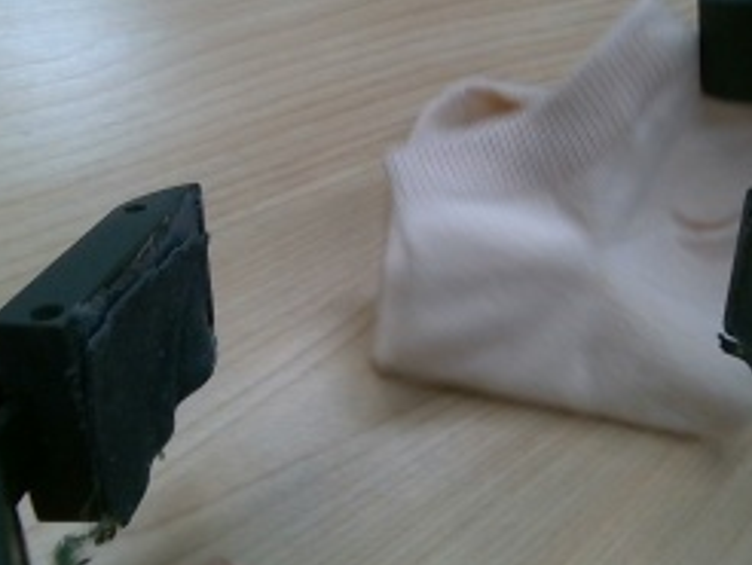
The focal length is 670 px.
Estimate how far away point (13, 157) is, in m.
0.160
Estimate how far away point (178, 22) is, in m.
0.211
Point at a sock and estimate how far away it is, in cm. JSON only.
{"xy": [573, 187], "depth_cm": 14.0}
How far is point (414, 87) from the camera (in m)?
0.218
